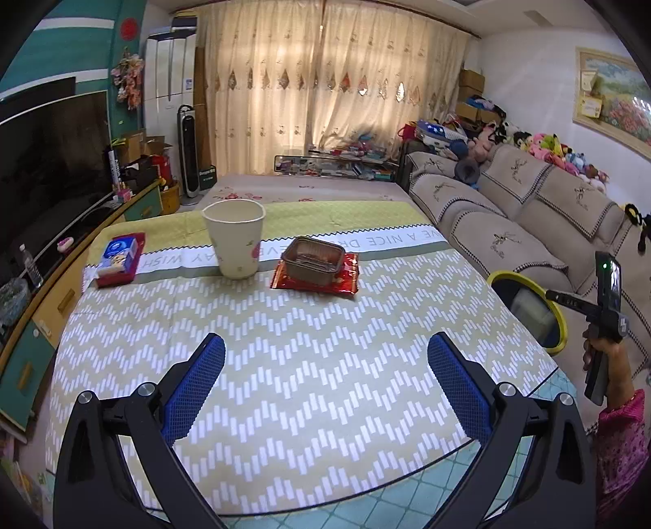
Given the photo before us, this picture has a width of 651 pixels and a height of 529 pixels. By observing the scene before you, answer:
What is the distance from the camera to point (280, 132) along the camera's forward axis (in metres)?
2.461

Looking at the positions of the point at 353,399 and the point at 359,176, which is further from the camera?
the point at 359,176

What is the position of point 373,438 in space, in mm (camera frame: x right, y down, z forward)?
(41, 137, 164)

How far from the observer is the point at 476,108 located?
5.627 ft

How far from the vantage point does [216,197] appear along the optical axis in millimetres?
1801

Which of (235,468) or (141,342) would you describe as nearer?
(235,468)

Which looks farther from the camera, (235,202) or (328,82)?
(328,82)

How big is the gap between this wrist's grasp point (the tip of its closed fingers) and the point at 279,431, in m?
0.105

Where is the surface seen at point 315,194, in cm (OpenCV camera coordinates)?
(-6.2, -58.3, 193.1)

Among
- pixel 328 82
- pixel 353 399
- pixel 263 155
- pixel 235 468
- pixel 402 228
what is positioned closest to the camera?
pixel 235 468

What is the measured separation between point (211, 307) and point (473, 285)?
0.361 m

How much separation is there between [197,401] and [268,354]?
148mm

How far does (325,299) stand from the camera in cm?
28.6

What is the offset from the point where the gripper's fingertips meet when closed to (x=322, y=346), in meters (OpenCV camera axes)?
(0.000, 0.041, 0.105)

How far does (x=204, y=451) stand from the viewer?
0.451 ft

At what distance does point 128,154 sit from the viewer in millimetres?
1303

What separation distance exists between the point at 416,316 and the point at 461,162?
213.3 centimetres

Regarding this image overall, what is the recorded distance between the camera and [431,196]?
65.90 inches

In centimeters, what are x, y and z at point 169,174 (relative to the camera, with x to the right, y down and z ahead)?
(-140.4, -85.8, 186.0)

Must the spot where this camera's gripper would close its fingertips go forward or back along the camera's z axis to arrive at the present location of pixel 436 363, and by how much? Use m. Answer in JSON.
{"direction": "back", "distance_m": 0.033}

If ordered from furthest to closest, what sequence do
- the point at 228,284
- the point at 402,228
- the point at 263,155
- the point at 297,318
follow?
the point at 263,155 → the point at 402,228 → the point at 228,284 → the point at 297,318

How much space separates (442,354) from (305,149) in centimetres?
283.9

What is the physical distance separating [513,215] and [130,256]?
2056 mm

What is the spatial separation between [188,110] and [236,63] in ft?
2.619

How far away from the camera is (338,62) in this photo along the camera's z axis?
1953mm

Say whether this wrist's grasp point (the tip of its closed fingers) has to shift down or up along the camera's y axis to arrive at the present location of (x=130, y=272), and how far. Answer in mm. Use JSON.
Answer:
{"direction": "up", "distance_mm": 29}

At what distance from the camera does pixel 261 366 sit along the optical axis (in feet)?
0.689
